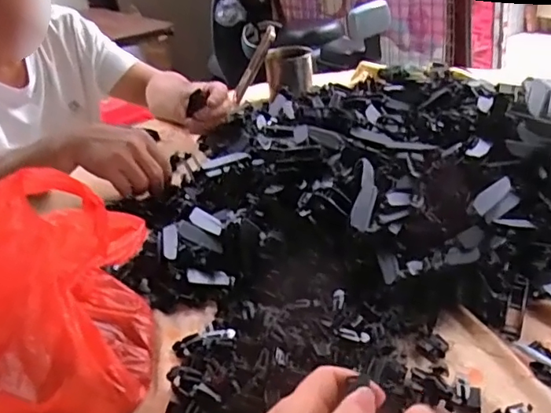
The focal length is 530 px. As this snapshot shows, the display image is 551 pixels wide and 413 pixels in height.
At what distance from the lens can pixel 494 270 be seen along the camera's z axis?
480 mm

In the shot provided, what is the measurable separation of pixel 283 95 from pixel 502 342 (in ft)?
1.74

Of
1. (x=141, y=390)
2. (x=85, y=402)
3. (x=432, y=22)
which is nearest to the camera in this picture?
(x=85, y=402)

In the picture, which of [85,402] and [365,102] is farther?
[365,102]

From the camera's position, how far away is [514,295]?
480 millimetres

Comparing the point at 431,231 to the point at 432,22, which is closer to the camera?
the point at 431,231

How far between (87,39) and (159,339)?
2.580ft

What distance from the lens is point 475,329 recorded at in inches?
18.12

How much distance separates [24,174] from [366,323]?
12.01 inches

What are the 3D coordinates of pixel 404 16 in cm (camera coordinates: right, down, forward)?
(57.1, -84.3, 231.2)

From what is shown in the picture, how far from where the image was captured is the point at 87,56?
3.511 feet

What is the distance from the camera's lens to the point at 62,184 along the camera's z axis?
1.406 feet

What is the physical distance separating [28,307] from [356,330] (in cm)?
25.3

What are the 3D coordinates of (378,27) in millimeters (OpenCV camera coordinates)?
(345, -600, 1753)

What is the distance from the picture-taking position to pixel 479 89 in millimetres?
772

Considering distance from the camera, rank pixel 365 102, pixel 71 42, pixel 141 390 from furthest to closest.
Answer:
pixel 71 42 → pixel 365 102 → pixel 141 390

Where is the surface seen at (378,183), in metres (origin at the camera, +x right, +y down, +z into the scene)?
(0.110, -0.025, 0.561)

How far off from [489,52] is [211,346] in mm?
2206

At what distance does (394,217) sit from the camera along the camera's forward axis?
0.52 metres

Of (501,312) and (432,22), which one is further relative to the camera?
(432,22)

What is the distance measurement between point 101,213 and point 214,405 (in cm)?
18.1

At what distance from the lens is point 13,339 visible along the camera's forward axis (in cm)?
37.8

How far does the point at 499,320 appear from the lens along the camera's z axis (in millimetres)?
457
